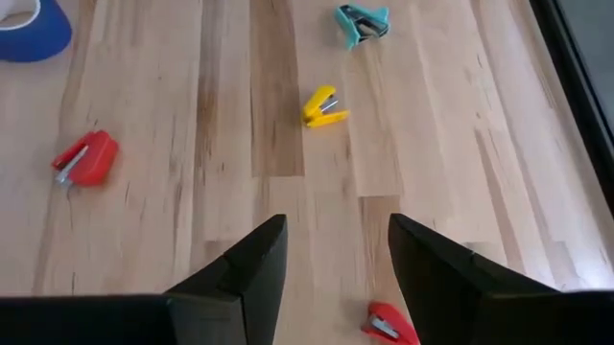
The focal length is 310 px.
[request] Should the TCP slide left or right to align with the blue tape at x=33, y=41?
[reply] left
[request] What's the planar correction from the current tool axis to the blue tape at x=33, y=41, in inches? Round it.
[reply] left 9 / up 3
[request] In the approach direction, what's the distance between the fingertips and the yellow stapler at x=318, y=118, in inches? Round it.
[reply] 7
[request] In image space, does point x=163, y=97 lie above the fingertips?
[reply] yes
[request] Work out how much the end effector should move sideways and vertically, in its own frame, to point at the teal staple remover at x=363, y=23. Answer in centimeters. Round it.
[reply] right 4 / up 9
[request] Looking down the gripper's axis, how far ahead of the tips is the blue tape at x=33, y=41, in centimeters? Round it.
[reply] 15
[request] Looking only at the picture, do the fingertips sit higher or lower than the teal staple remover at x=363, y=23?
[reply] lower
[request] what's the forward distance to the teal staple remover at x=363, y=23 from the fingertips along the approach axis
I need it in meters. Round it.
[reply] 0.26
